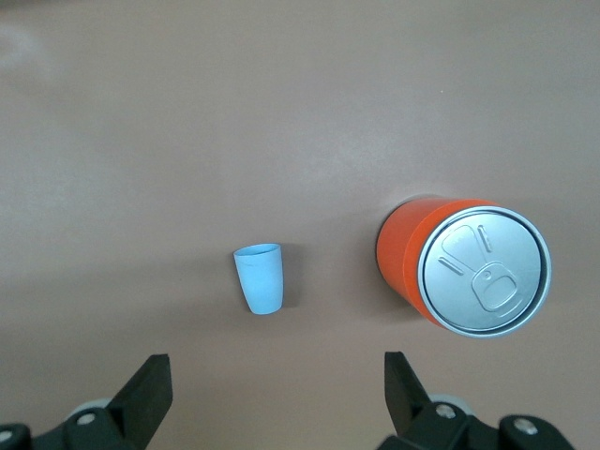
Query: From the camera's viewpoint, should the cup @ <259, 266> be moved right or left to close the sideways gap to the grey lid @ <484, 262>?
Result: Right.
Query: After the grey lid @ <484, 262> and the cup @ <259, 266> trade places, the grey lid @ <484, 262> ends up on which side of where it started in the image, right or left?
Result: Left.
